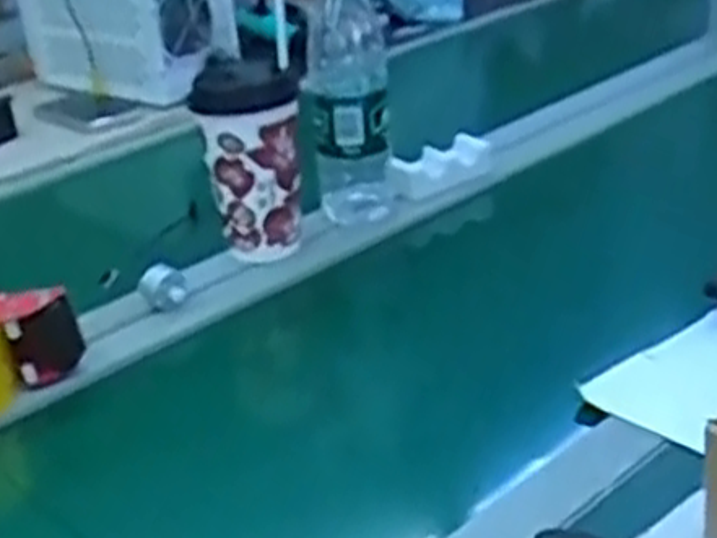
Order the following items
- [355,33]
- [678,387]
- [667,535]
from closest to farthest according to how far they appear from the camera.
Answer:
1. [667,535]
2. [678,387]
3. [355,33]

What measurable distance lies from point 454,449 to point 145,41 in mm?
592

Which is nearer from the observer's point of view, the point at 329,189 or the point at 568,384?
the point at 329,189

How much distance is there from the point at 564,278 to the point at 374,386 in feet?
0.659

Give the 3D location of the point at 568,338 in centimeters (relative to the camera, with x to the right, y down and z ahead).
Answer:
(19.8, 6.6, 107.2)

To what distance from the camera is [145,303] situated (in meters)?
0.854

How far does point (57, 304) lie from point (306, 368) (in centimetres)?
28.6

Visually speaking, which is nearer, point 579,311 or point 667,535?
point 667,535

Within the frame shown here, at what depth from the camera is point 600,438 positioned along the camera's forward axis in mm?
667

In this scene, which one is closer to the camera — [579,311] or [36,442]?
[36,442]

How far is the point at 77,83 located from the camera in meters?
1.362

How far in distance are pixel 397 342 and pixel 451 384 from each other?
82mm

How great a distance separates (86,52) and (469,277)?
564mm

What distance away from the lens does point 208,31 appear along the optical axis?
1302 mm

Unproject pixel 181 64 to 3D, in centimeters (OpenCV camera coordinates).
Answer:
(-20.7, -23.9, 131.2)

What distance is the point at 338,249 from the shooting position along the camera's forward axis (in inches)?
39.71

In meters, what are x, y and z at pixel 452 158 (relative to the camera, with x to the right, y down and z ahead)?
(0.087, -0.102, 1.038)

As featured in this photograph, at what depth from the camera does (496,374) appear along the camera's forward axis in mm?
1092

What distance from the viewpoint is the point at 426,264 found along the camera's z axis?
1.049m

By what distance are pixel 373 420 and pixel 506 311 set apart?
0.535 feet

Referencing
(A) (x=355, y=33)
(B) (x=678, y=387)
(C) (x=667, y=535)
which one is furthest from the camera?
(A) (x=355, y=33)

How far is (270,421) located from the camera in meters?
0.980

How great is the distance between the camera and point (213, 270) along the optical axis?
3.019ft
